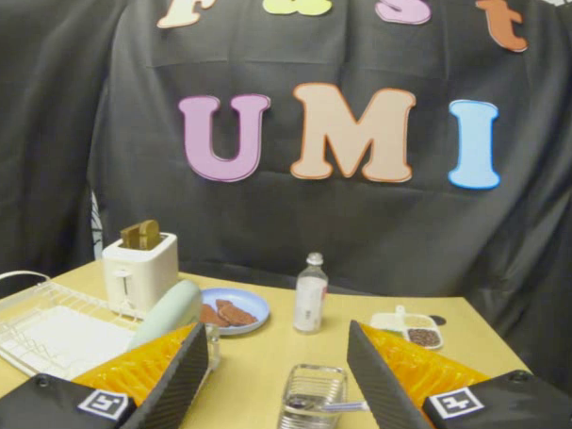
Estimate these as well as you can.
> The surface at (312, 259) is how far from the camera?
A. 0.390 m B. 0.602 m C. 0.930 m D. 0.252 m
B
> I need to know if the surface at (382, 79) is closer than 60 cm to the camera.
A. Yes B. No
B
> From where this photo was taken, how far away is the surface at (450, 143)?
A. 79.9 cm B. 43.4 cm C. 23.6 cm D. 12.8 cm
A
